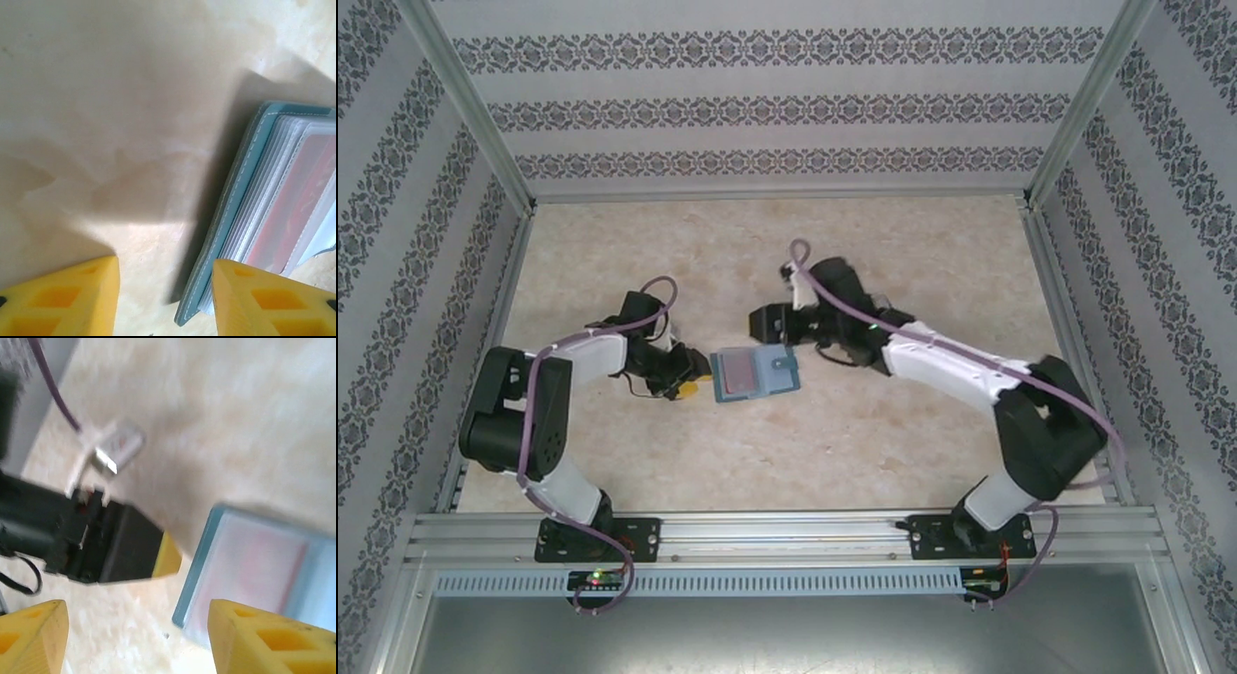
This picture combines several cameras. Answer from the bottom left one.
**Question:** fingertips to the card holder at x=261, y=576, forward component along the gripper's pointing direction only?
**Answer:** Roughly 3.0 inches ahead of the tips.

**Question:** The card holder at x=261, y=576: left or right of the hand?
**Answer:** Right for the card holder at x=261, y=576.

